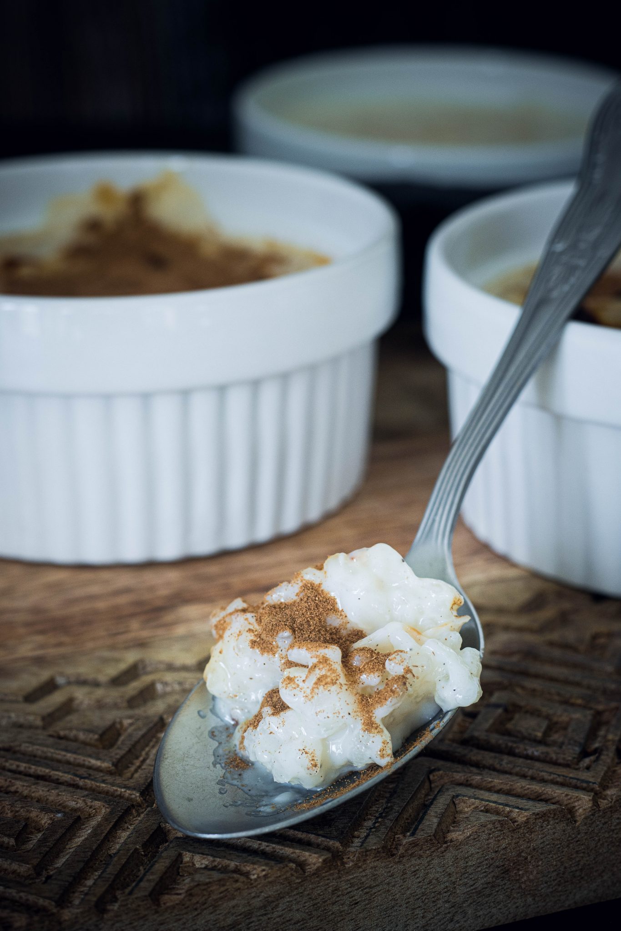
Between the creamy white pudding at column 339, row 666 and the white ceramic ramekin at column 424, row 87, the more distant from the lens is the white ceramic ramekin.
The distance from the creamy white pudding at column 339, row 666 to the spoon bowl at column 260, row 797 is 2 centimetres.
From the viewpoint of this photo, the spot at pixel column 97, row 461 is 28 centimetres away.
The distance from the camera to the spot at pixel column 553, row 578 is 28 centimetres.
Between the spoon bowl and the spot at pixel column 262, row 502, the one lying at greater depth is the spot at pixel column 262, row 502.
